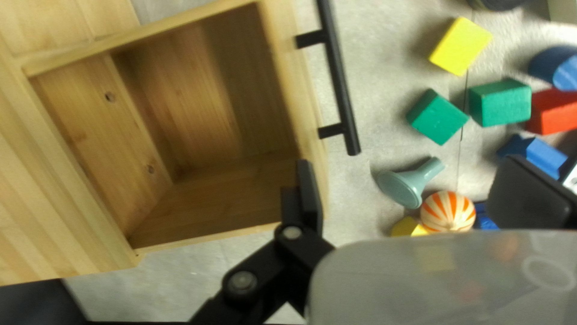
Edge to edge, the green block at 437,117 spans 0.05 m.
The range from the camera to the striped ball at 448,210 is 0.34 m.
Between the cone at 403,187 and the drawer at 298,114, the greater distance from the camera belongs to the cone.
